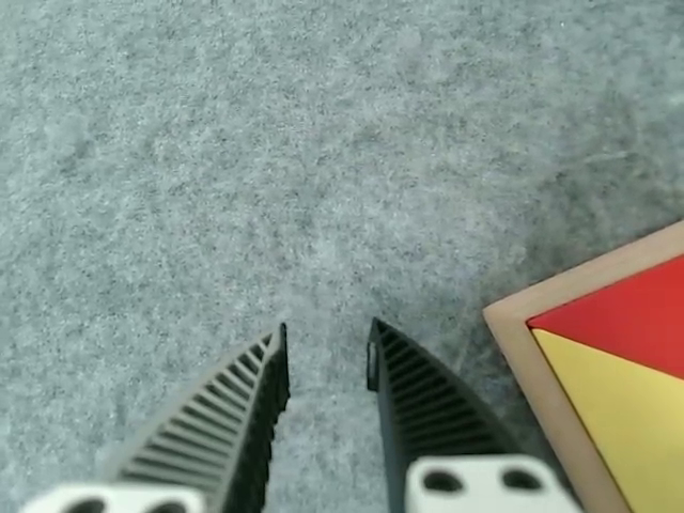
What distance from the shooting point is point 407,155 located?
0.18m

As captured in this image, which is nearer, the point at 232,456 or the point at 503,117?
the point at 232,456

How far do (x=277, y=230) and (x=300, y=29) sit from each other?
0.293 feet

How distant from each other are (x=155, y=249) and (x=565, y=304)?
0.15m

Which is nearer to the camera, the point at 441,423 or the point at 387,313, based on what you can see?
the point at 441,423

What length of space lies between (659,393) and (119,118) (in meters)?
0.23

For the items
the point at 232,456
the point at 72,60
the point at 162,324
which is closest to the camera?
the point at 232,456

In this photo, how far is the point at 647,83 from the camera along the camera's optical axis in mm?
165

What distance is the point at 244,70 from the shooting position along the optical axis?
0.21 metres

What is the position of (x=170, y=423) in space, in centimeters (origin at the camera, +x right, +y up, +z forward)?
(-3.2, -3.0, 9.0)

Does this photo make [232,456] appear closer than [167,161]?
Yes

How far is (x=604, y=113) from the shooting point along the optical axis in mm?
167

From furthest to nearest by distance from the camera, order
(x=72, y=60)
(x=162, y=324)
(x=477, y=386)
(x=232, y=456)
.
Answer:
(x=72, y=60), (x=162, y=324), (x=477, y=386), (x=232, y=456)

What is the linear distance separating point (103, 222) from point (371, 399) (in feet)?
0.44

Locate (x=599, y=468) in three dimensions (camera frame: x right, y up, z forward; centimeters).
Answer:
(7.5, -5.9, 14.1)

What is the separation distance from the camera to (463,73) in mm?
184

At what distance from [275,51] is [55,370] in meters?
0.16

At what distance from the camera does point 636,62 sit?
168 mm

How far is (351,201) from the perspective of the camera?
182 millimetres

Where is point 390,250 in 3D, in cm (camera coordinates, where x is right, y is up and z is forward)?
(1.7, 0.5, 17.4)

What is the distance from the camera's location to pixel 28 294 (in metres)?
0.20

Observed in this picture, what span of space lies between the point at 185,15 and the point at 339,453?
200mm

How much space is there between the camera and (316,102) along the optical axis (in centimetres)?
19.6
